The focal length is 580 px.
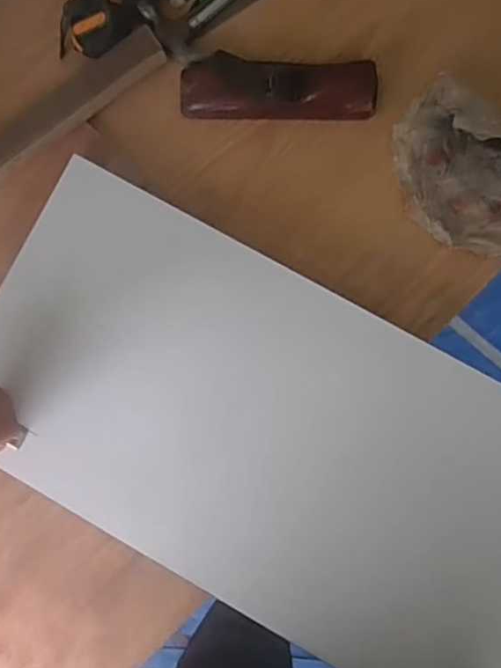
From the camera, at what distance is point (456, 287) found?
606mm

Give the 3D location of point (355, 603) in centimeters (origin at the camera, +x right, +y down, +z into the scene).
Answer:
(10.0, 26.0, 56.0)

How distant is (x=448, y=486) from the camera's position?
1.851 ft

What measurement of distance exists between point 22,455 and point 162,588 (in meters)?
0.20

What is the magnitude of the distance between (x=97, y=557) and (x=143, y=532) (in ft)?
0.20

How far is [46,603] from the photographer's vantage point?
1.930 ft

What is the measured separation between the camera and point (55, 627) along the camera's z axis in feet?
1.93

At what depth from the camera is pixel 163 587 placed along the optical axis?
0.59m

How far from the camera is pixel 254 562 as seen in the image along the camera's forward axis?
57.4cm

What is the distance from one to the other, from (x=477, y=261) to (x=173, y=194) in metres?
0.32

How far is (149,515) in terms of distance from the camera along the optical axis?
22.90 inches

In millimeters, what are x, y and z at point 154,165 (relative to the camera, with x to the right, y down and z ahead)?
(-101, -176, 609)

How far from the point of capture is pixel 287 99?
0.59 metres

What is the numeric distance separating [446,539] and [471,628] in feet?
0.28

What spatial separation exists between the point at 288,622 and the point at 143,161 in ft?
1.59

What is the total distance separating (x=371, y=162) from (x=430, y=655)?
0.48 meters

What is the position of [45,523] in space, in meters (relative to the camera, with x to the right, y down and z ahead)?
(-0.214, 0.198, 0.594)

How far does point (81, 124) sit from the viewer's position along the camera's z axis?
603 millimetres
